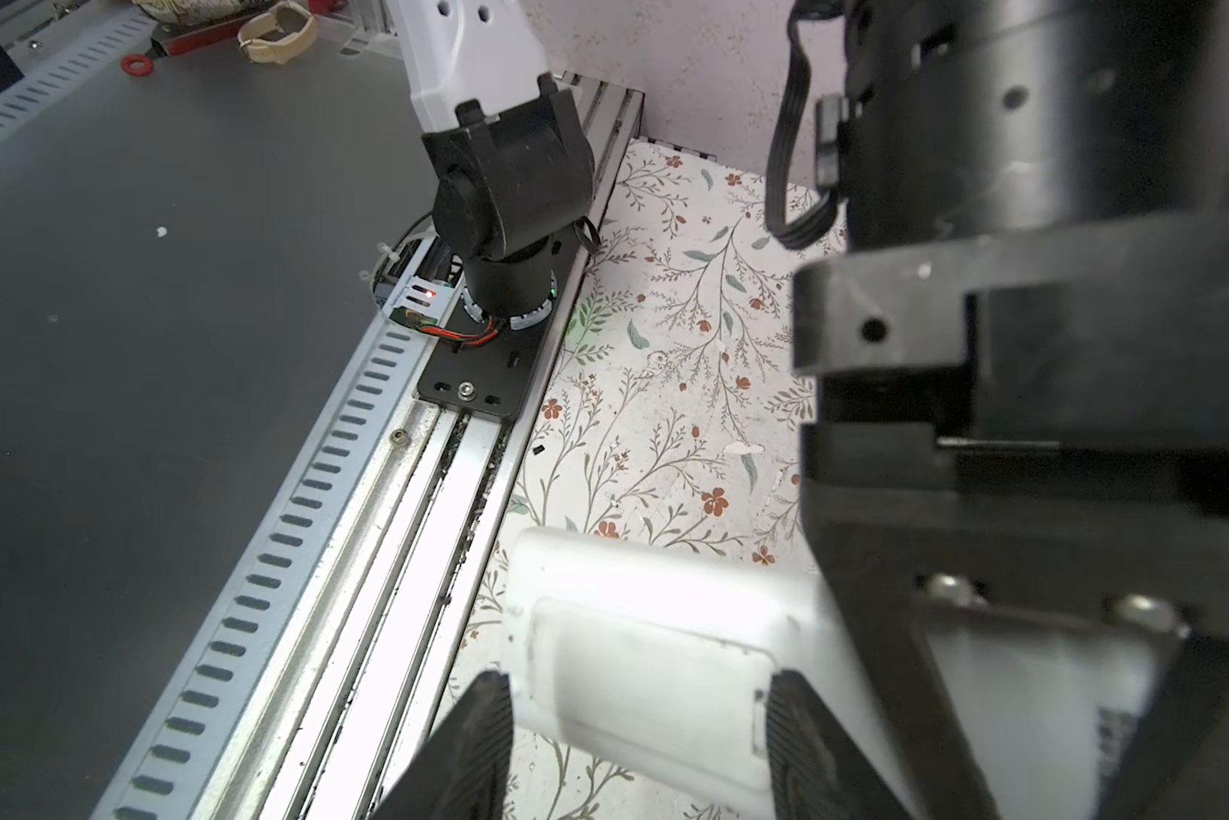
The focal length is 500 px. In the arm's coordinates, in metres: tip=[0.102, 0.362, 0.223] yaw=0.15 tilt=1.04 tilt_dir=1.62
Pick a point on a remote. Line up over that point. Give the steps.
Remote: pixel (626, 575)
Spot straight below the gripper: (620, 706)
Error right in the image ≈ 0.000 m
Error up in the image ≈ 0.025 m
Image right, in the arm's axes = (cos(yaw), sin(yaw)) = (cos(0.15), sin(0.15)) = (0.989, 0.149)
Image up, in the arm's axes = (-sin(yaw), cos(yaw)) = (-0.149, 0.989)
Move = error right · image right + error up · image up = 0.000 · (0.989, 0.149) + 0.025 · (-0.149, 0.989) = (-0.004, 0.025) m
New position = tip + move = (0.102, 0.362) + (-0.004, 0.025) = (0.098, 0.387) m
Distance to move = √((-0.004)² + 0.025²) = 0.025 m
Already lined up (within 0.02 m)? 0.025 ≥ 0.02, so no
